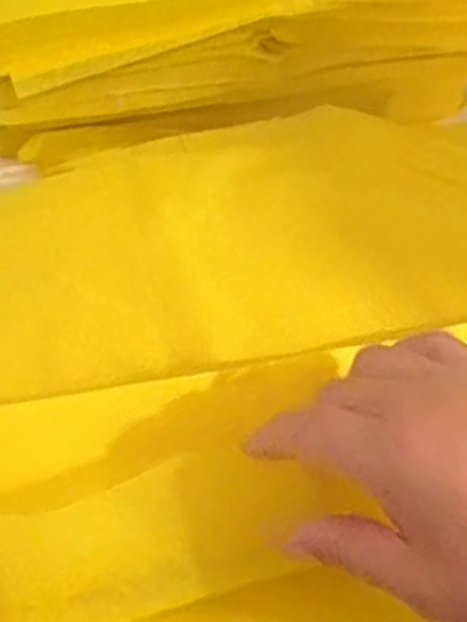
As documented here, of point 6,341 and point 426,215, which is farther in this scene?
point 426,215

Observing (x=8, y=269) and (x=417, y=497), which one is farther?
(x=8, y=269)

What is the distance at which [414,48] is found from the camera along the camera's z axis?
514 mm

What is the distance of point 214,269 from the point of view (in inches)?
15.47

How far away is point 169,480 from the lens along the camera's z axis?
0.285 meters

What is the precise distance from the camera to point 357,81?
52.8 cm

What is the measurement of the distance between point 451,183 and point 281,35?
15.3 cm

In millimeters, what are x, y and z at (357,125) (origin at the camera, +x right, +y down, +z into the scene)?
(80, -121, 470)

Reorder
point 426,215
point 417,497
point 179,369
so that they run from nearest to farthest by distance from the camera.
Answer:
point 417,497 → point 179,369 → point 426,215

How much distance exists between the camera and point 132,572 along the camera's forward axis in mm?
284

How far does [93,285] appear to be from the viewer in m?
0.384

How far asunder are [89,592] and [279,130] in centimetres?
29.3

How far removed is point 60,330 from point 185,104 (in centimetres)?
21.1

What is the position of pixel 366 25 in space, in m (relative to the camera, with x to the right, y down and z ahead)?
(0.090, -0.193, 0.485)

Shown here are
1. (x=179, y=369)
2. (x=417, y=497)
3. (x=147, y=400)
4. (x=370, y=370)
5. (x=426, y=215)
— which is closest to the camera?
(x=417, y=497)

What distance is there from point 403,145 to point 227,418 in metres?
0.250

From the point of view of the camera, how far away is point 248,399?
0.304 meters

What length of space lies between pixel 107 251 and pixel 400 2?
260mm

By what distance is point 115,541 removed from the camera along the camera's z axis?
0.931 ft

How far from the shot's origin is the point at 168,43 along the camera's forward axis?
443 millimetres

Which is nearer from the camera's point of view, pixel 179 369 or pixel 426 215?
pixel 179 369

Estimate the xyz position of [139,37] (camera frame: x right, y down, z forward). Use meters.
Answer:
(-0.057, -0.167, 0.435)

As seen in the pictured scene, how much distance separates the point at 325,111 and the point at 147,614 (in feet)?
1.058
